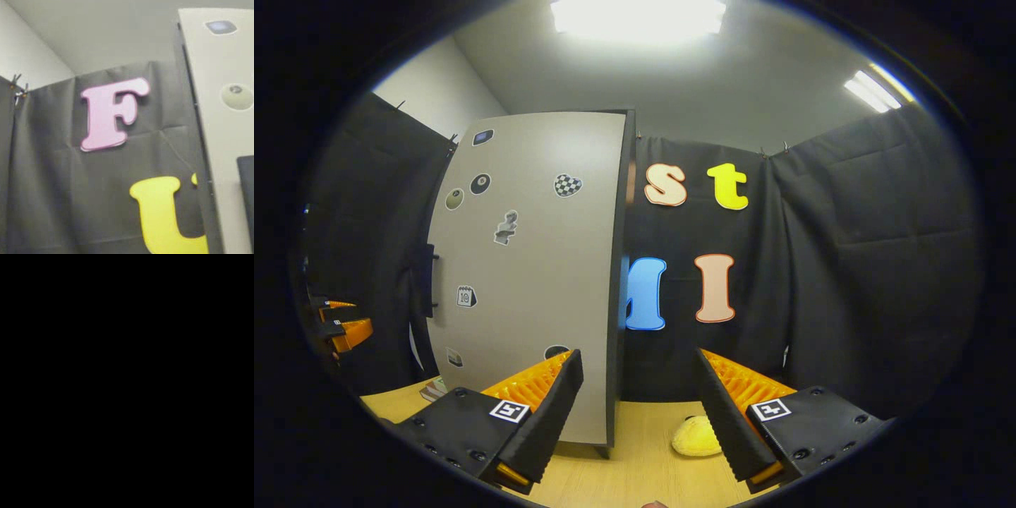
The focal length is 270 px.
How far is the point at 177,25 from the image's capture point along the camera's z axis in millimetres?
555

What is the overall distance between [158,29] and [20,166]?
1.91 m

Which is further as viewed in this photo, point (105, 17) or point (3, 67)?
point (105, 17)

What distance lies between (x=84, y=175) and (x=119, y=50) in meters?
2.02

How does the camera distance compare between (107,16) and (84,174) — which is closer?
(84,174)

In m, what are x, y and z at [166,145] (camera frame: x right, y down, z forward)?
(0.149, 0.080, 0.997)

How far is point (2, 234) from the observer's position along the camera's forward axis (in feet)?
2.99

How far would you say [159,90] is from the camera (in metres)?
1.17

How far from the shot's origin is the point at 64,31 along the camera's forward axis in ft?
7.83

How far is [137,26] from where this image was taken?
93.25 inches

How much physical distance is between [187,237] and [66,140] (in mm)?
662

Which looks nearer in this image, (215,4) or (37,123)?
(37,123)

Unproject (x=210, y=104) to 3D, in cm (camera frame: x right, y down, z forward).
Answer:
(12.9, -4.4, 41.5)

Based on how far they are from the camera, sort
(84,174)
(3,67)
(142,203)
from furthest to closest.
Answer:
(3,67) → (84,174) → (142,203)

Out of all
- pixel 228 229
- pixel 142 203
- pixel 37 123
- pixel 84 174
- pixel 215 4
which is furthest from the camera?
pixel 215 4

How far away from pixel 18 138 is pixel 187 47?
93.9 centimetres

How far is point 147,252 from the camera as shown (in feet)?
2.61

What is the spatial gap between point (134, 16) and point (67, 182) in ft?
6.10

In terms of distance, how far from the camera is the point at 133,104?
44.98 inches

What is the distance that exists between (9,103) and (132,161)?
75.1 centimetres

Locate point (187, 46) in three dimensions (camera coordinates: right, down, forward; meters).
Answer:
(0.105, -0.181, 0.495)

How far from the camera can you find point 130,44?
2596 mm

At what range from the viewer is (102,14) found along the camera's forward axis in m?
2.22
